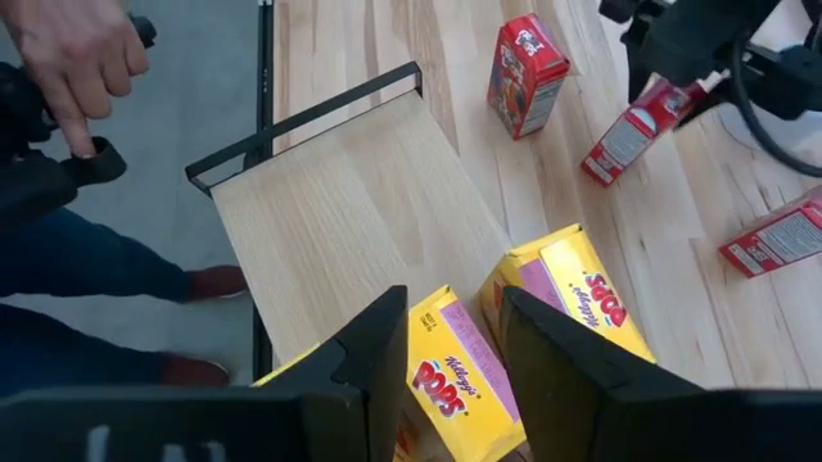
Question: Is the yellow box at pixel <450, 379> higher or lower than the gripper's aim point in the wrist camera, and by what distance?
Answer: Down 6.3 cm.

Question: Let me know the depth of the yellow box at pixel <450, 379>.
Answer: Approx. 17.5 cm.

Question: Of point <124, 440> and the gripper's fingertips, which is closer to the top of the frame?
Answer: The gripper's fingertips.

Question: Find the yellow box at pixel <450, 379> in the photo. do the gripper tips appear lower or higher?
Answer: Higher.

